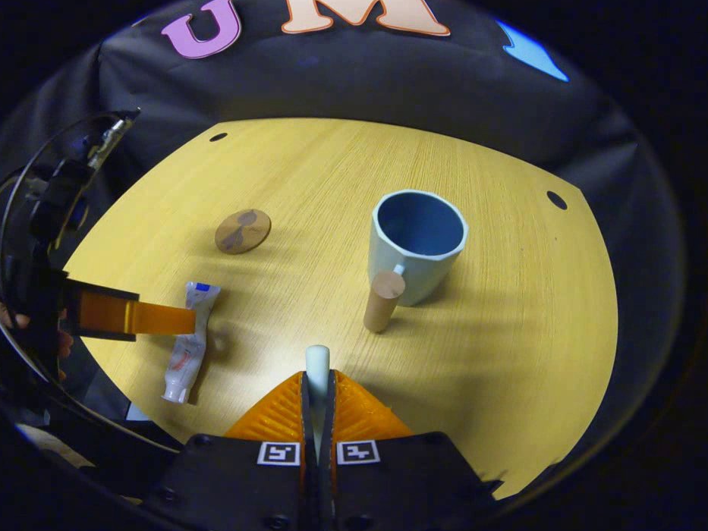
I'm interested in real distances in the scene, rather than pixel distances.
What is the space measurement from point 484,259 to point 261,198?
32.5 centimetres

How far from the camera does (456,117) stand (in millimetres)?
426

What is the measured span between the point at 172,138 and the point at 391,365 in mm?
948

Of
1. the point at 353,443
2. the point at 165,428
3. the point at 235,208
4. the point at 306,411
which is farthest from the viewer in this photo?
the point at 235,208

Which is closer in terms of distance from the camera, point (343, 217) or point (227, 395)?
point (227, 395)

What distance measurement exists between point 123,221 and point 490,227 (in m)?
0.659

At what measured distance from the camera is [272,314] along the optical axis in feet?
0.767

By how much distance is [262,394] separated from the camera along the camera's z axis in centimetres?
18.6

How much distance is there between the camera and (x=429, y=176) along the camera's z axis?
36.3cm

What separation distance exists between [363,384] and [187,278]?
10.05 inches

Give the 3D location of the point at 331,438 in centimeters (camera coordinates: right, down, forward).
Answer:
(-0.6, 7.6, 7.1)

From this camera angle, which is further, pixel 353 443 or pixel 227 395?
pixel 227 395

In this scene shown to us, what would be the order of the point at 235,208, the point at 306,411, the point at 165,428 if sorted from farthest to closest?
the point at 235,208 > the point at 165,428 > the point at 306,411

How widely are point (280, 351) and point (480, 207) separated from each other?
34.6 centimetres

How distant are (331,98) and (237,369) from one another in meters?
0.644

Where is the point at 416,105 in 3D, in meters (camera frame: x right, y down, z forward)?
(0.162, -0.412, 0.431)

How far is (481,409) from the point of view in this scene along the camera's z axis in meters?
0.175

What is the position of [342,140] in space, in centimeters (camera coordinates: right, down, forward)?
(-1.4, -28.8, 43.6)

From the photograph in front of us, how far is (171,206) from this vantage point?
336mm

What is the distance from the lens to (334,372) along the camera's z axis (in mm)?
131

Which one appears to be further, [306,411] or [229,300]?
[229,300]

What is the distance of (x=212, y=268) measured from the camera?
26.7 cm

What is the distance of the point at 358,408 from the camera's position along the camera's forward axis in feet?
0.313
